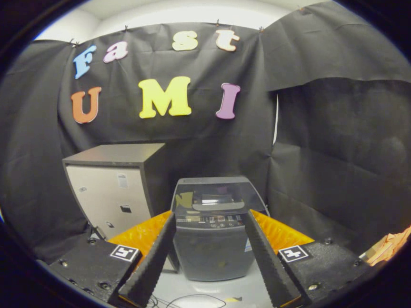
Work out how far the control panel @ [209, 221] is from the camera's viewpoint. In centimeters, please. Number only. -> 48.5
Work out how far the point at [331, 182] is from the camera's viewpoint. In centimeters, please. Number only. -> 58.0
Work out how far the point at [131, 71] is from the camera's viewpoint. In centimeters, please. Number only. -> 84.6
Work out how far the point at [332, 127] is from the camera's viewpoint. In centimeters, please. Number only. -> 55.8
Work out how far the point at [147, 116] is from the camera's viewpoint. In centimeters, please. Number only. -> 95.7
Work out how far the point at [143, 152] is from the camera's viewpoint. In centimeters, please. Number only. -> 60.0
